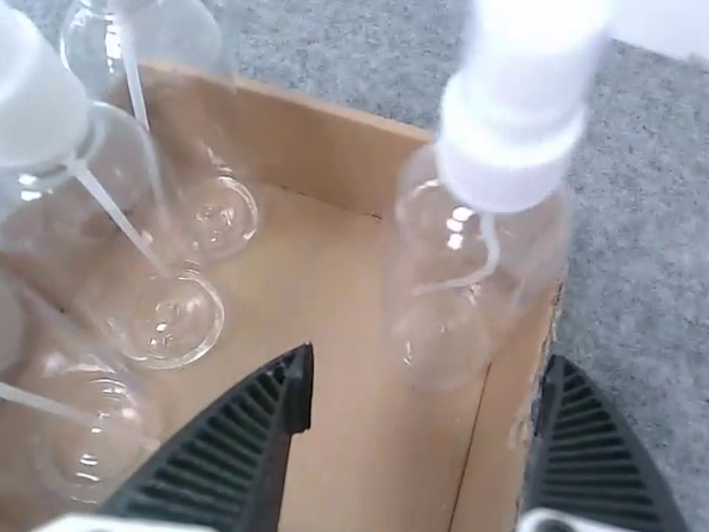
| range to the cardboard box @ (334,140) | 0.185 m |
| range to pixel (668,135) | 0.247 m |
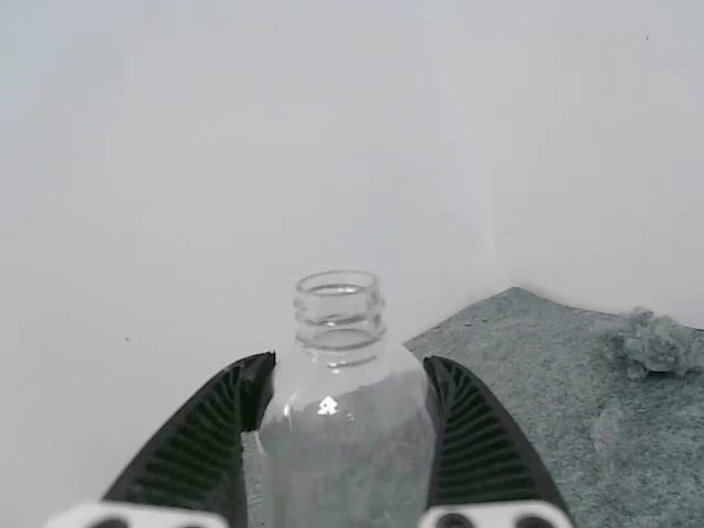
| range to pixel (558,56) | 0.505 m |
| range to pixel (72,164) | 0.418 m |
